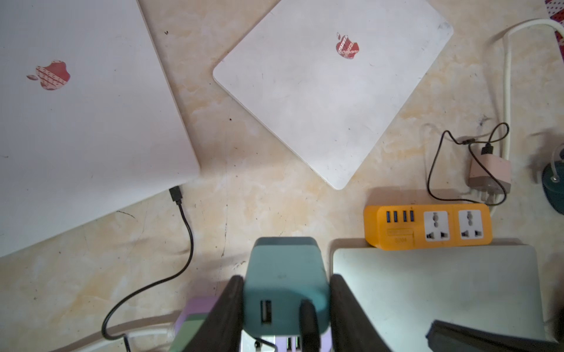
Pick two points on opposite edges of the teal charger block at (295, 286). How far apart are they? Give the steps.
Physical size: about 3.8 cm
Edges: (243, 287), (329, 286)
Size in the image = sqrt((329 - 243)^2 + (287 - 286)^2) = 86 px
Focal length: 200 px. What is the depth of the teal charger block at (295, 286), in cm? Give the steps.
Depth = focal length * physical size / size in the image = 200 * 3.8 / 86 = 8.8 cm
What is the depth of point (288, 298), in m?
0.086
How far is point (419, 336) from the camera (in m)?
0.242
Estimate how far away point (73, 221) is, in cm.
20.5
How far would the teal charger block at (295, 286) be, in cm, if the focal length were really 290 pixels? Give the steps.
Depth = focal length * physical size / size in the image = 290 * 3.8 / 86 = 12.8 cm
